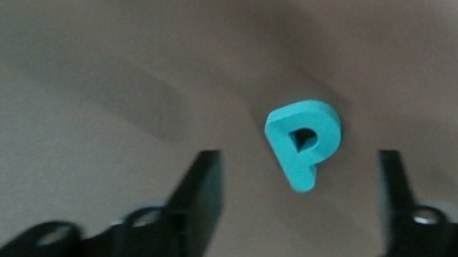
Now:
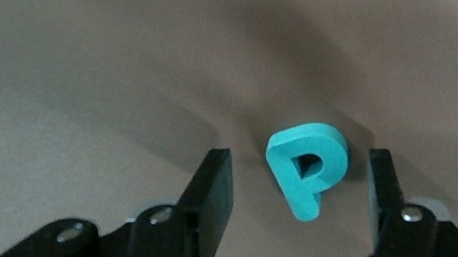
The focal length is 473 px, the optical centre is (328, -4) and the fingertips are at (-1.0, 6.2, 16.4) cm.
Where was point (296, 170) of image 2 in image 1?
[293, 143]
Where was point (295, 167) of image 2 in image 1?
[292, 141]
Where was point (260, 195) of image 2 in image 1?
[258, 167]
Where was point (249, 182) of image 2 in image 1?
[248, 155]
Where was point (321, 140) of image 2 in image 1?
[316, 115]
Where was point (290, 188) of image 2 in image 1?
[288, 161]
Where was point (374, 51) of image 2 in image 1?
[366, 41]
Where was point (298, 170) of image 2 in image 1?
[294, 144]
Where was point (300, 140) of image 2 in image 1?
[297, 115]
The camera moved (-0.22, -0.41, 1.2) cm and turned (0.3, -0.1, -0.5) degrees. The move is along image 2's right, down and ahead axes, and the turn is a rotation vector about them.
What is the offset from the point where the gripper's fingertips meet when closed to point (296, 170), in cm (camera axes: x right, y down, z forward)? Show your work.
Match in image 1: (293, 143)
Lens distortion: small
Corrected for the turn = (293, 143) rotated by (-0.3, 0.1, 0.5) degrees = (292, 145)
Shift in y = 145 - 170 = -25 px
Pixels from centre = 145 - (-4) = 149 px
Depth = (focal length * move down - pixels from centre * move ahead) / shift = (473 * (-0.41) - 149 * 1.2) / (-25) = (-193.93 - 178.8) / (-25) = -372.73 / (-25) = 14.9 cm
Right of the camera = (x - centre x) * depth / focal length = (296 - 328) * 14.9 / 473 = -1.0 cm
Down from the camera = (y - centre y) * depth / focal length = (170 - (-4)) * 14.9 / 473 = 5.5 cm
From the fingertips = (right, down, depth) - fingertips = (-1.0, 5.5, 14.9) - (-1.0, 6.2, 16.4) = (0.0, -0.7, -1.5) cm
Is that point where the fingertips would close? yes
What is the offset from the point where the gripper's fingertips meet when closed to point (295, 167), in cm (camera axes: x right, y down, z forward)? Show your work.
Match in image 1: (292, 141)
Lens distortion: small
Corrected for the turn = (292, 141) rotated by (-0.3, 0.1, 0.5) degrees = (291, 143)
Shift in y = 143 - 167 = -24 px
Pixels from centre = 143 - (-4) = 147 px
Depth = (focal length * move down - pixels from centre * move ahead) / shift = (473 * (-0.41) - 147 * 1.2) / (-24) = (-193.93 - 176.4) / (-24) = -370.33 / (-24) = 15.4 cm
Right of the camera = (x - centre x) * depth / focal length = (295 - 328) * 15.4 / 473 = -1.1 cm
Down from the camera = (y - centre y) * depth / focal length = (167 - (-4)) * 15.4 / 473 = 5.6 cm
From the fingertips = (right, down, depth) - fingertips = (-1.1, 5.6, 15.4) - (-1.0, 6.2, 16.4) = (-0.1, -0.6, -1.0) cm
Is that point where the fingertips would close? yes
